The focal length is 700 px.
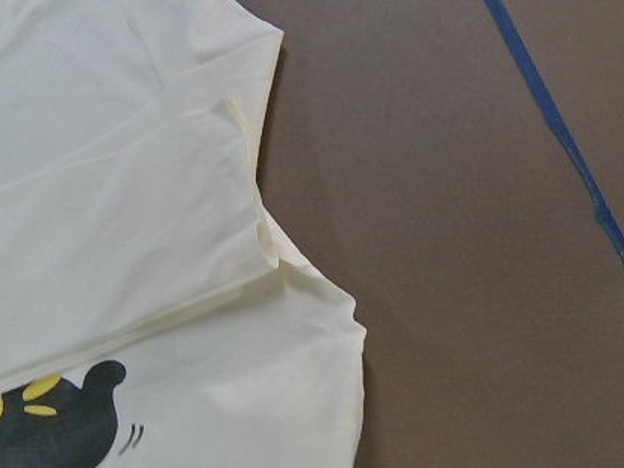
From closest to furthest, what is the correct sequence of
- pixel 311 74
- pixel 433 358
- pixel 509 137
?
pixel 433 358, pixel 509 137, pixel 311 74

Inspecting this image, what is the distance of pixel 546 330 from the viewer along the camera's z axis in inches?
16.01

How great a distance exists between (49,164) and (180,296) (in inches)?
5.81

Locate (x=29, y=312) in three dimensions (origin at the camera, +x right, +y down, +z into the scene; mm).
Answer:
(-184, 51, 452)

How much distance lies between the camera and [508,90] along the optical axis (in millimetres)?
450

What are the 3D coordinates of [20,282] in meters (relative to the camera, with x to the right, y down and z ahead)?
(-0.194, 0.032, 0.462)

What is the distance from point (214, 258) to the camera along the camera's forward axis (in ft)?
1.44

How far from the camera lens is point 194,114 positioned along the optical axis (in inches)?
19.01

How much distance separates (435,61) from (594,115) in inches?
4.13

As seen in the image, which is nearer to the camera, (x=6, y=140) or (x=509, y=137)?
(x=509, y=137)

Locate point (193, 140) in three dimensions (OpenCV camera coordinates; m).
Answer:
(-0.080, -0.063, 0.475)

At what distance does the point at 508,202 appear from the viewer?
43.1cm

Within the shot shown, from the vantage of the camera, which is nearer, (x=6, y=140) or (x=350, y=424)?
(x=350, y=424)

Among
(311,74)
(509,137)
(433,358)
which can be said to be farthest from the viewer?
(311,74)

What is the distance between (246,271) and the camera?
1.428 ft

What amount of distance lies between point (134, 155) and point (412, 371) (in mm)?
236

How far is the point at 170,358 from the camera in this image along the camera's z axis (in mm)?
431

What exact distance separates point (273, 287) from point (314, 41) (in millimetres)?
174

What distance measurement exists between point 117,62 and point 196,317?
200 mm

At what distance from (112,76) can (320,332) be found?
242mm

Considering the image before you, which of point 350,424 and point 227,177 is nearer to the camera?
point 350,424

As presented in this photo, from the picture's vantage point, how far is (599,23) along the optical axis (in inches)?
17.71

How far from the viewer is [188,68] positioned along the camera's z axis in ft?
1.62
